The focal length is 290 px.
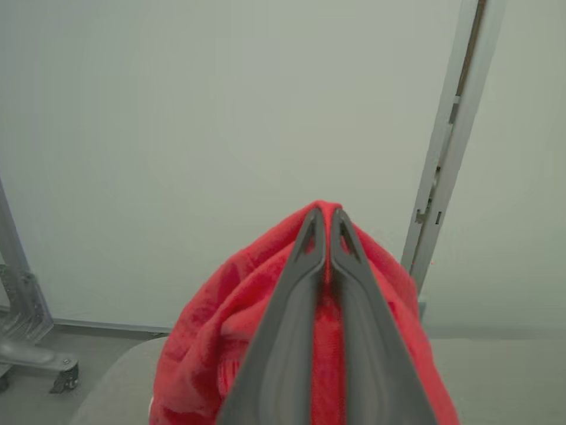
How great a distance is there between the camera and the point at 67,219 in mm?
730

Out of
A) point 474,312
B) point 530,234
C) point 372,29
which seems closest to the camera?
point 372,29

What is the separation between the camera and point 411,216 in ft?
2.137

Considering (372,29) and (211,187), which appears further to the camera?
(211,187)

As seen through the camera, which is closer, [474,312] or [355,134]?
[355,134]

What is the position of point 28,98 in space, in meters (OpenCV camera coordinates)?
(-0.517, -0.233, 0.616)

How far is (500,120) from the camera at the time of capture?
21.49 inches

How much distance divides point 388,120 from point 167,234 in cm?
56.8

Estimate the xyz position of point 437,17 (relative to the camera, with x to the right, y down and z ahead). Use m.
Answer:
(0.287, -0.365, 0.487)

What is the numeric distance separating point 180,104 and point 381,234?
522mm

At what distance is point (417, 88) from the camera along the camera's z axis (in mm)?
538

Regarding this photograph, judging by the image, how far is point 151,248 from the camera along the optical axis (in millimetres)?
745

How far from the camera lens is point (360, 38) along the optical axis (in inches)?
20.27

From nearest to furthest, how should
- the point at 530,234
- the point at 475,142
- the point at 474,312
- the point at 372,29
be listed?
the point at 372,29 < the point at 475,142 < the point at 530,234 < the point at 474,312

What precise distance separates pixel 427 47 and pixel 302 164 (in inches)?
13.16

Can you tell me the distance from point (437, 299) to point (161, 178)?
2.482 ft

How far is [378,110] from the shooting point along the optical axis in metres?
0.562

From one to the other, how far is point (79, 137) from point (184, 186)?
23.3cm

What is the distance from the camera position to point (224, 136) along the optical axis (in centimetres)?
61.2

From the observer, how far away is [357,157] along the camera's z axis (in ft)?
1.984

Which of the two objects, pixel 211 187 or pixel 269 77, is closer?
pixel 269 77

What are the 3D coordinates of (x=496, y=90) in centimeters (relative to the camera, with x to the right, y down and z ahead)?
(43.4, -24.9, 52.5)

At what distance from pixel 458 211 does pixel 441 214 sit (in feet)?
0.134
